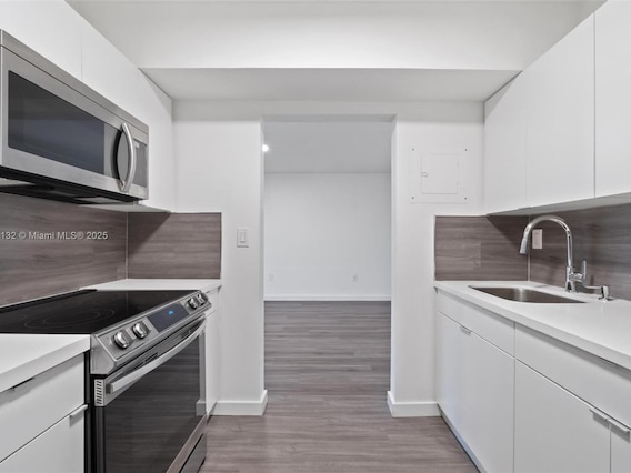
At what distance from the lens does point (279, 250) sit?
6.41 metres

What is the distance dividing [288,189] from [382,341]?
11.8ft

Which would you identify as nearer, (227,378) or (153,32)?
(153,32)

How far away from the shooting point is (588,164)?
4.40 ft

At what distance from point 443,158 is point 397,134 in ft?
1.18

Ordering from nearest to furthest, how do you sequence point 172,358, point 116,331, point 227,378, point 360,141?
point 116,331
point 172,358
point 227,378
point 360,141

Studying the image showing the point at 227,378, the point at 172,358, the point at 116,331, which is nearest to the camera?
the point at 116,331

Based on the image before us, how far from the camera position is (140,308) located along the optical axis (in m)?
1.35

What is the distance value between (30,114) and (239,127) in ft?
4.39

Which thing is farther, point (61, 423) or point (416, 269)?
point (416, 269)

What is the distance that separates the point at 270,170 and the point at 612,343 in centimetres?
583

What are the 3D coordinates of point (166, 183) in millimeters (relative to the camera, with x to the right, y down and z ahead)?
(-957, -338, 2152)

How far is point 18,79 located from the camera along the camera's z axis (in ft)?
3.33

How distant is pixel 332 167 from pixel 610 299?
4.75 metres

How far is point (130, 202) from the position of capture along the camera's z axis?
5.74 ft

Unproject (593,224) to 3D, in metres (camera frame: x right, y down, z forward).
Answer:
(1.45, -0.06, 1.71)

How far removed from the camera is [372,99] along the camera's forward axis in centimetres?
223

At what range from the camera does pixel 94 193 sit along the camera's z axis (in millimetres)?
1468

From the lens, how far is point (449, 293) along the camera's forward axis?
6.66 feet

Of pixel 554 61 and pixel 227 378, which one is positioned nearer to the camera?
pixel 554 61

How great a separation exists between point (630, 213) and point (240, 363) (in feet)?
7.56

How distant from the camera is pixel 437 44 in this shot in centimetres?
181

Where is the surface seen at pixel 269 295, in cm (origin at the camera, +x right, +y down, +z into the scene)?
(-87, 113, 636)
